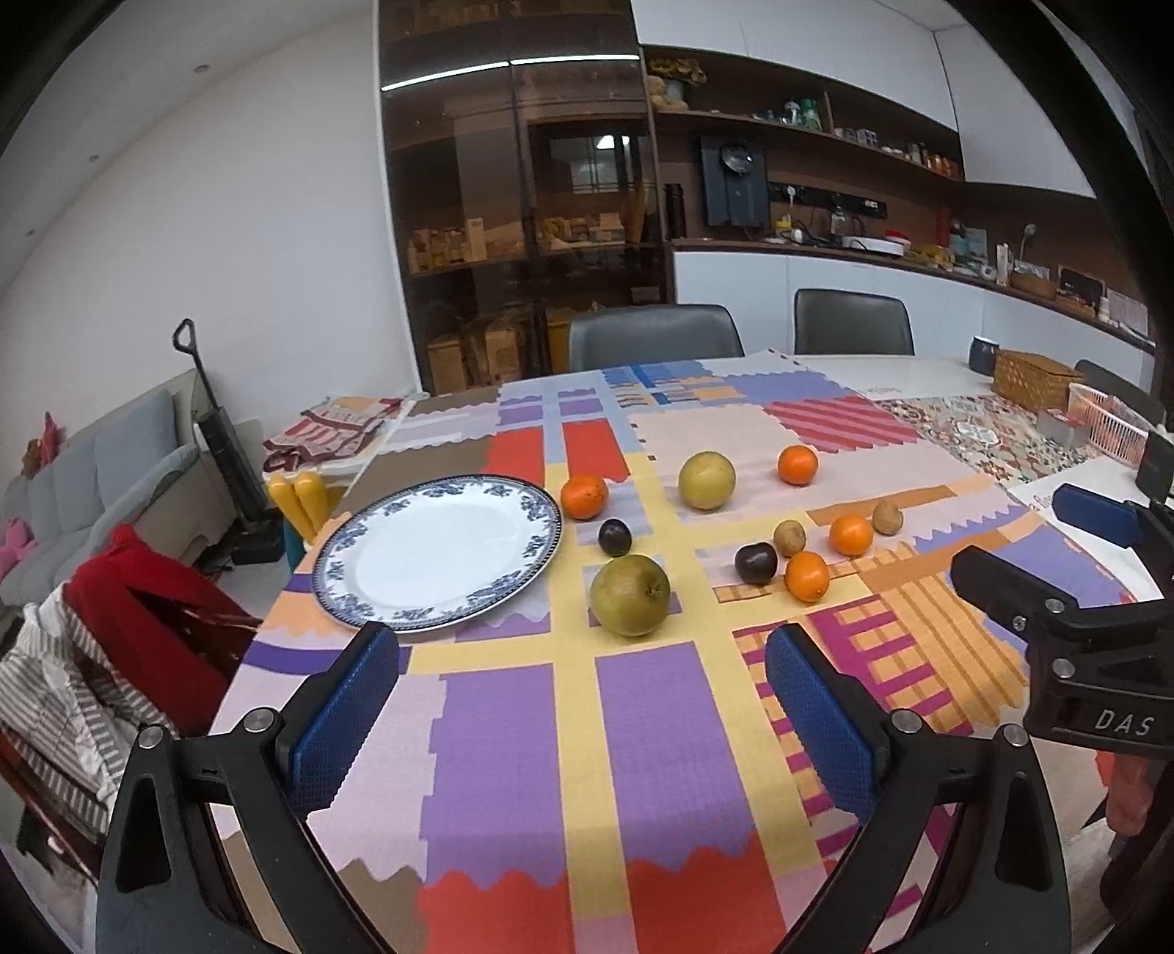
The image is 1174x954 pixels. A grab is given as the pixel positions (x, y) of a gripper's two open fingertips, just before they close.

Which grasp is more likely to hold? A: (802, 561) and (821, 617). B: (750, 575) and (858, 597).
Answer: A

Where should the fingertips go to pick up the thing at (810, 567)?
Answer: [[759, 591], [846, 589]]

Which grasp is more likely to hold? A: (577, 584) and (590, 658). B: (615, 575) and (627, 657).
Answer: B

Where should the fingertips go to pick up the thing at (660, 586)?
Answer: [[569, 619], [692, 600]]

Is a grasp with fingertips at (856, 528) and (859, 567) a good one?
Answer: Yes

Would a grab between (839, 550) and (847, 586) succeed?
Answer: No

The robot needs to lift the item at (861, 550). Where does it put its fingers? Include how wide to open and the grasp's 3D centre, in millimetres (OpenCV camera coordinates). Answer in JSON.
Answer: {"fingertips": [[816, 523], [885, 566]], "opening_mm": 71, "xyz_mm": [206, 34, 302]}

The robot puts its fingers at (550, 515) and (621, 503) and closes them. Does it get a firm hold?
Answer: Yes

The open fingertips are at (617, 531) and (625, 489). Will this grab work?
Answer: No

